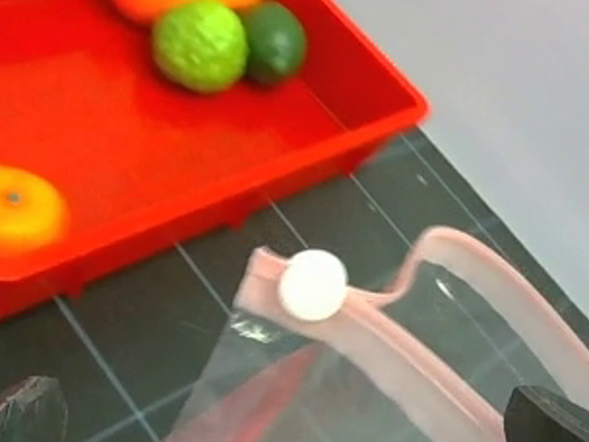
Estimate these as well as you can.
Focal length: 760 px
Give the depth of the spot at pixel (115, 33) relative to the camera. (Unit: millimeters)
673 millimeters
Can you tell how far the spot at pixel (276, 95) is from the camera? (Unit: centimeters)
72.1 centimeters
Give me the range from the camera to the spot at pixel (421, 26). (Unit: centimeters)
84.5 centimeters
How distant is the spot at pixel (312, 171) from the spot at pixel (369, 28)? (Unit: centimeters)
32.9 centimeters
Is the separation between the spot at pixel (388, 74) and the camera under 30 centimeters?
No
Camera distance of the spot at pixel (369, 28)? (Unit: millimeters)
893 millimeters
